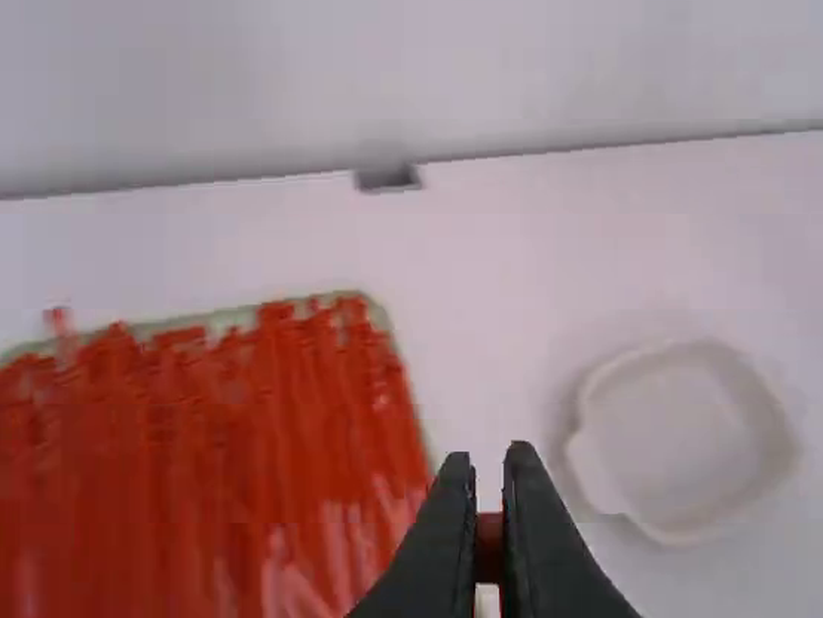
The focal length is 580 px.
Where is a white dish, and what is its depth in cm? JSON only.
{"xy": [676, 433], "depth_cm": 49.1}
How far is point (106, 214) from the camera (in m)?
0.45
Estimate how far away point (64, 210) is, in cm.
43.8
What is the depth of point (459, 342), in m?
0.48
